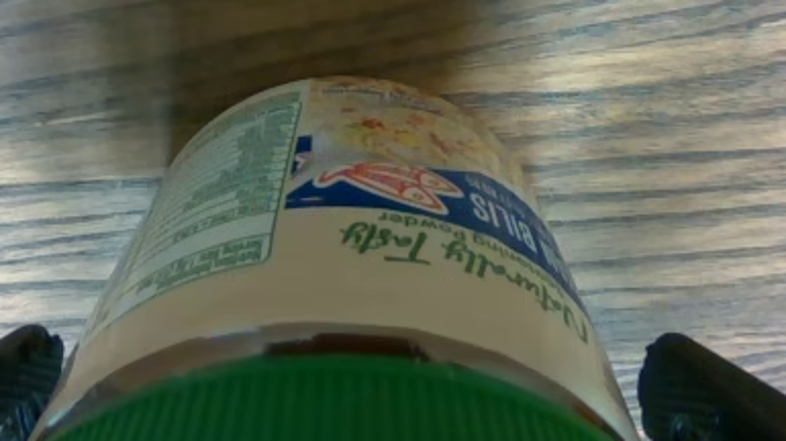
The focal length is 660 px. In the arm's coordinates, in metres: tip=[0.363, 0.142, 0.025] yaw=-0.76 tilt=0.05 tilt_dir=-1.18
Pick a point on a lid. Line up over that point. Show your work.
Lid: pixel (274, 423)
Spot straight below the gripper: (362, 239)
Gap right in the image ≈ -0.009 m
Gap up in the image ≈ 0.027 m, ignoring height (the point only appears below the landing spot because of the viewpoint)
Image right, in the arm's axes = (cos(yaw), sin(yaw)) = (cos(-0.76), sin(-0.76)) = (0.725, -0.689)
Image up, in the arm's axes = (-sin(yaw), cos(yaw)) = (0.689, 0.725)
Move = gap right · image right + gap up · image up = -0.009 · (0.725, -0.689) + 0.027 · (0.689, 0.725) = (0.012, 0.026) m
Goal = tip + move = (0.363, 0.142) + (0.012, 0.026) = (0.375, 0.168) m
Distance to move = √(0.012² + 0.026²) = 0.029 m
Lined up before moving (within 0.02 m)? 0.029 ≥ 0.02, so no
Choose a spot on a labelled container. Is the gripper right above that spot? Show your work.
Labelled container: pixel (341, 344)
Spot straight below the gripper: (362, 239)
Gap right in the image ≈ -0.004 m
Gap up in the image ≈ 0.028 m, ignoring height (the point only appears below the landing spot because of the viewpoint)
Image right, in the arm's axes = (cos(yaw), sin(yaw)) = (cos(-0.76), sin(-0.76)) = (0.725, -0.689)
Image up, in the arm's axes = (-sin(yaw), cos(yaw)) = (0.689, 0.725)
Move = gap right · image right + gap up · image up = -0.004 · (0.725, -0.689) + 0.028 · (0.689, 0.725) = (0.016, 0.023) m
Goal = tip + move = (0.363, 0.142) + (0.016, 0.023) = (0.379, 0.165) m
Distance to move = √(0.016² + 0.023²) = 0.028 m
Lined up (within 0.02 m)? 0.028 ≥ 0.02, so no
